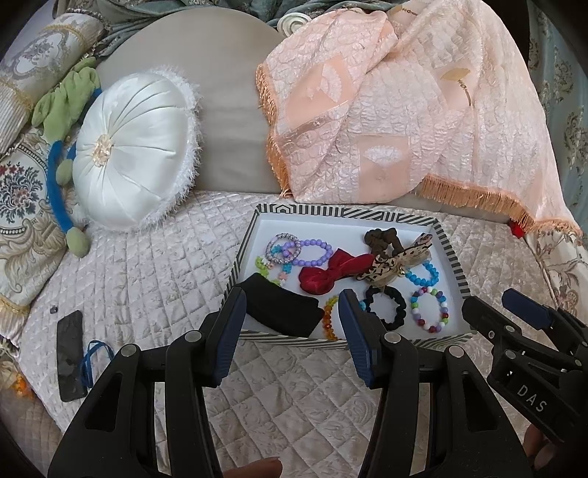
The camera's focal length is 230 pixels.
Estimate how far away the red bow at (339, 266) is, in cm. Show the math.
Real size ≈ 9.9 cm
Endpoints: (300, 287), (365, 253)
Apparent size = √((365 - 300)² + (287 - 253)²) = 73 px
Depth = focal length × real size / apparent size = 230 × 9.9 / 73 = 31.2 cm
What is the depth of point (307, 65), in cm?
33.6
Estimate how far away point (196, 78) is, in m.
0.371
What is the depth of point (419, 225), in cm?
37.1
